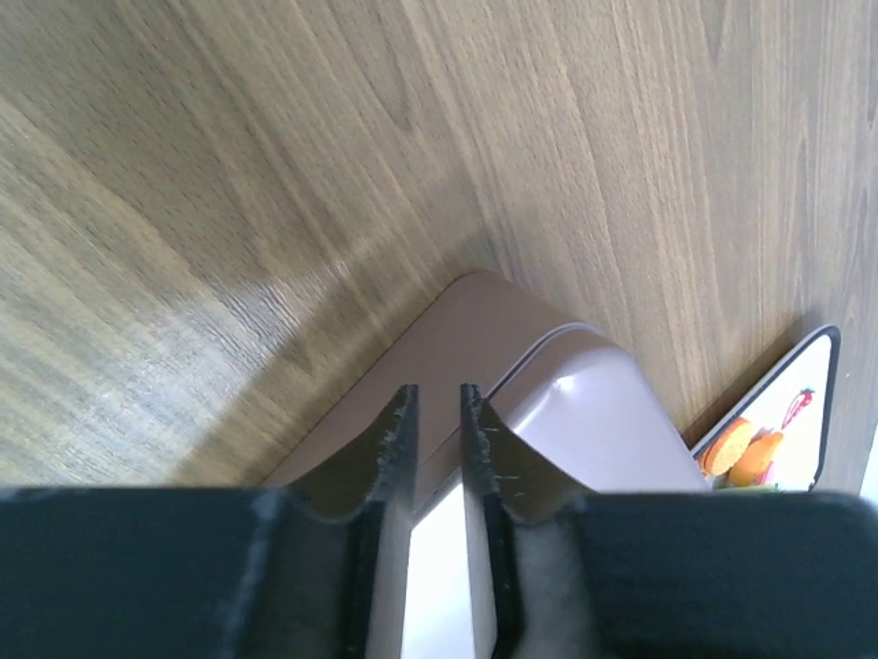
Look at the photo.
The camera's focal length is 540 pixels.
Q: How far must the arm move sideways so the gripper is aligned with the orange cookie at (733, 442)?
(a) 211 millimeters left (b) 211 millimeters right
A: (b)
